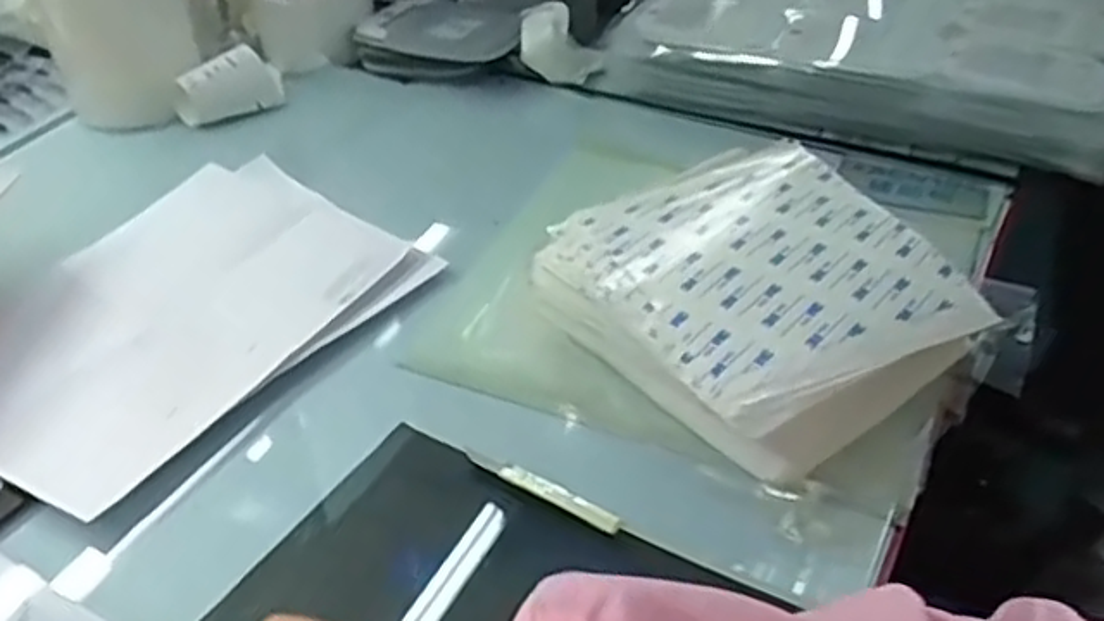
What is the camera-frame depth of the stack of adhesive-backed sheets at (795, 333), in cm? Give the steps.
Edge pixels: (581, 208), (867, 432)
Physical size across the view ≈ 22.7 cm
Size in the image = √((867 − 581)² + (432 − 208)²) = 363 px
Focal length ≈ 1010 px
Distance from the camera = focal length × physical size ÷ size in the image = 1010 × 22.7 ÷ 363 = 63.2 cm
